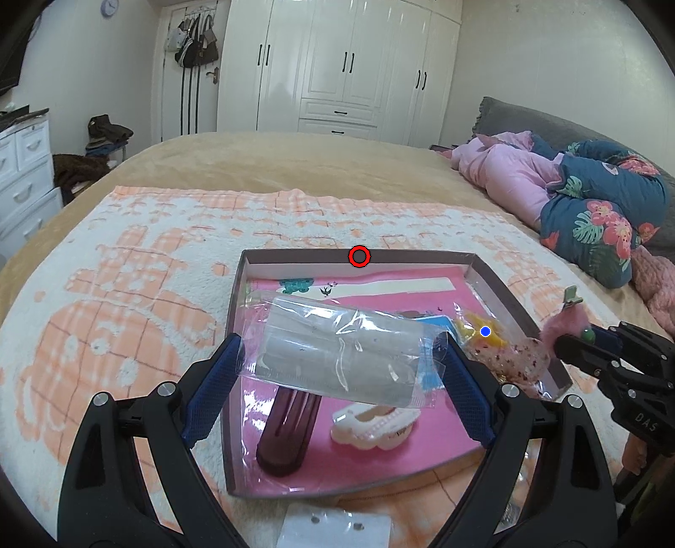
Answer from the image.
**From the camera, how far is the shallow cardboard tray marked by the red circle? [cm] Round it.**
About 30 cm from the camera.

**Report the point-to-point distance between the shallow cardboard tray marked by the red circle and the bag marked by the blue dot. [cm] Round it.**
Around 16 cm, point to point.

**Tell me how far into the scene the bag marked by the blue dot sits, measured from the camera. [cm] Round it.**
Around 23 cm.

